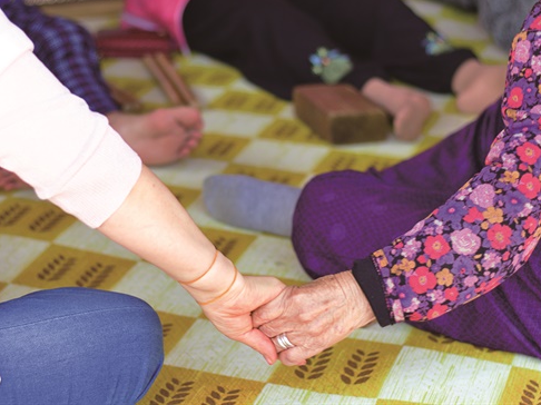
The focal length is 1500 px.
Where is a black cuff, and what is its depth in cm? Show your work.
Position in the image: (372, 288)
Edges: (360, 259), (387, 325)
Span in pixels = sqrt((387 - 360)^2 + (325 - 259)^2) = 71 px
Real span: about 9.8 cm
Distance from the camera = focal length * real span / span in pixels = 1500 * 9.8 / 71 = 207.0 cm
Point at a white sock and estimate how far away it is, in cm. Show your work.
Position in the image: (251, 203)
Edges: (203, 190), (293, 213)
Span in pixels = sqrt((293 - 203)^2 + (213 - 190)^2) = 93 px
Real span: about 16.2 cm
Distance from the camera = focal length * real span / span in pixels = 1500 * 16.2 / 93 = 261.3 cm
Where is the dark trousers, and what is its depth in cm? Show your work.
Position in the image: (312, 27)
Edges: (185, 13), (472, 53)
Span in pixels = sqrt((472 - 185)^2 + (53 - 13)^2) = 290 px
Real span: about 63.9 cm
Distance from the camera = focal length * real span / span in pixels = 1500 * 63.9 / 290 = 330.5 cm
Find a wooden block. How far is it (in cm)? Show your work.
Position in the image: (341, 114)
Edges: (293, 96), (390, 131)
Span in pixels = sqrt((390 - 293)^2 + (131 - 96)^2) = 103 px
Real span: about 20.4 cm
Distance from the camera = focal length * real span / span in pixels = 1500 * 20.4 / 103 = 297.1 cm
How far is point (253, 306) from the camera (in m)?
2.081
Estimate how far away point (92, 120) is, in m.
1.855
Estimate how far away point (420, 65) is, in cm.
320.1
